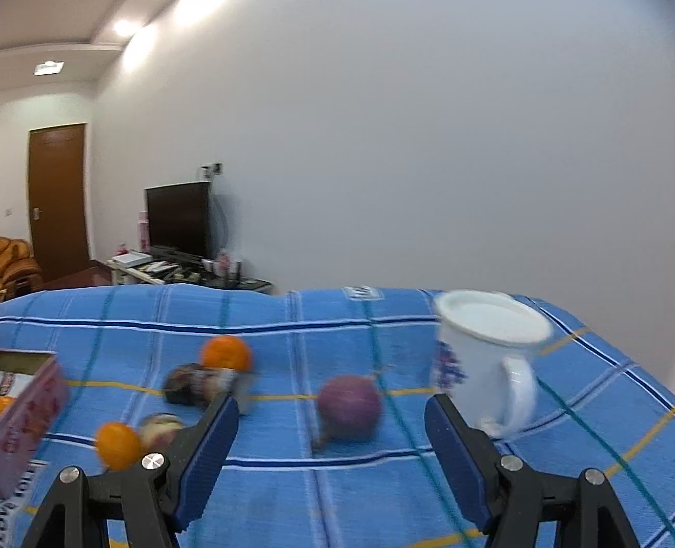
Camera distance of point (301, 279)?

I'd say 152.0 centimetres.

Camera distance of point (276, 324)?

I'd say 31.3 centimetres.

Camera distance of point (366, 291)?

I'd say 36.0 centimetres.

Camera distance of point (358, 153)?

I'd say 124.4 centimetres.

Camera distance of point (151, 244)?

I'd say 201.1 centimetres.

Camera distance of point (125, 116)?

I'd say 230.6 centimetres.

